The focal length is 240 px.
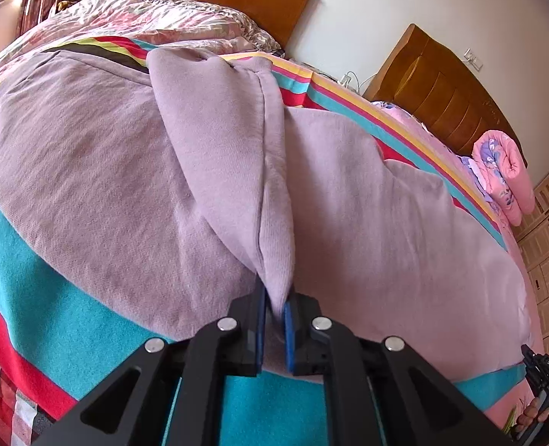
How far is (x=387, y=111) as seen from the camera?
106.0 centimetres

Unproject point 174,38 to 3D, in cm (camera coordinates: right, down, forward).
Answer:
(-36.9, -67.8, 61.0)

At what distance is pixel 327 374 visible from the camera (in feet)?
0.202

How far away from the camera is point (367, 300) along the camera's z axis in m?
0.146

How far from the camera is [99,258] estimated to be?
0.093 metres

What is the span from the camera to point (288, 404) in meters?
0.097

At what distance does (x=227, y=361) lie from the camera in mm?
65

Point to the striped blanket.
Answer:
[46, 306]

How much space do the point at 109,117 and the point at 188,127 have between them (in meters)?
0.070

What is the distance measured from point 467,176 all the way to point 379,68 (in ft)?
2.928

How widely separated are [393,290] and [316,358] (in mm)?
122

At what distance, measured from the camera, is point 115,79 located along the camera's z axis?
159 millimetres

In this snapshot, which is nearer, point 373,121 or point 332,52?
point 373,121

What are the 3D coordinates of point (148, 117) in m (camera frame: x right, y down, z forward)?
(-0.100, -0.084, 0.155)

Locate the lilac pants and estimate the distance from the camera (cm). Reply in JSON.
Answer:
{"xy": [121, 169], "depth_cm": 12.3}

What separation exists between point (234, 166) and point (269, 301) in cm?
7.9

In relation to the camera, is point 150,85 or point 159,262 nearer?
point 159,262

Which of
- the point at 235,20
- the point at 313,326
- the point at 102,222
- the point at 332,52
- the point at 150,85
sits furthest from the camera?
the point at 332,52

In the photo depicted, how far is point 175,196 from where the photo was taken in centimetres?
13.2
